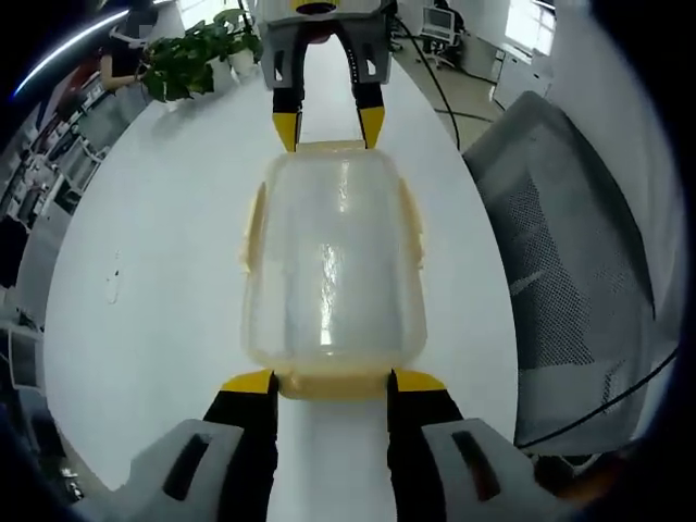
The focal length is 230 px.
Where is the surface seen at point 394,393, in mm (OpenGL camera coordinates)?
(21, -54, -84)

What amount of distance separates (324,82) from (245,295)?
0.52m

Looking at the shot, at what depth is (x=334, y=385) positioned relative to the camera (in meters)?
0.11

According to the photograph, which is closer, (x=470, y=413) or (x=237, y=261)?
(x=470, y=413)

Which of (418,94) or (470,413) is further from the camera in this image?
(418,94)

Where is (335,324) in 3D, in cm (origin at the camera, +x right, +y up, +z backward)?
(-0.6, -4.6, -16.9)

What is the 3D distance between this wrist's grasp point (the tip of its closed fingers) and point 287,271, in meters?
0.09

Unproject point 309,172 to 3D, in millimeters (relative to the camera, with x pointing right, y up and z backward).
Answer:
(-33, 88, -210)

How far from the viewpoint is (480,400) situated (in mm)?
175

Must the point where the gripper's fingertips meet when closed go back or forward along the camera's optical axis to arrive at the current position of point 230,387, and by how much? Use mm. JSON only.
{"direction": "back", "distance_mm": 43}

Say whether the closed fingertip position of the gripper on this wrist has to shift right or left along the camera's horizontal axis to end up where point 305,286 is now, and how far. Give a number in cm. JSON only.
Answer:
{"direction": "left", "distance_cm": 2.8}

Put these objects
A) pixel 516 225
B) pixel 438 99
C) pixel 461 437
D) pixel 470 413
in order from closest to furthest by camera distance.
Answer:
1. pixel 461 437
2. pixel 470 413
3. pixel 516 225
4. pixel 438 99

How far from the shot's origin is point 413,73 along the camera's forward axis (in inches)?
77.25

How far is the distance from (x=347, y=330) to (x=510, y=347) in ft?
0.62

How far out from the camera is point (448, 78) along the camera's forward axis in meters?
1.94

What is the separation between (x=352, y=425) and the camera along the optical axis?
17.7cm

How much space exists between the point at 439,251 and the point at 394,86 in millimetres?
434

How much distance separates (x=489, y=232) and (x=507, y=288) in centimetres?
7.6

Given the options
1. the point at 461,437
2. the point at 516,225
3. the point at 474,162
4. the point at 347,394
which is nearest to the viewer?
the point at 461,437

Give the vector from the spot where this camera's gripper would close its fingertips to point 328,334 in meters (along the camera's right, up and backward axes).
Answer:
(-0.008, -0.002, -0.042)

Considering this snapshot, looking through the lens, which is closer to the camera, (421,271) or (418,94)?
(421,271)

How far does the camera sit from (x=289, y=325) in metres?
0.17

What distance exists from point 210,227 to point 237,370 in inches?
7.36

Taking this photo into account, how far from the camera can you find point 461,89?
1816 millimetres

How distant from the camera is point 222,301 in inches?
9.10

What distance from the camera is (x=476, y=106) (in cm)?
166.8

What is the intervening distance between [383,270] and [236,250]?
6.96 inches
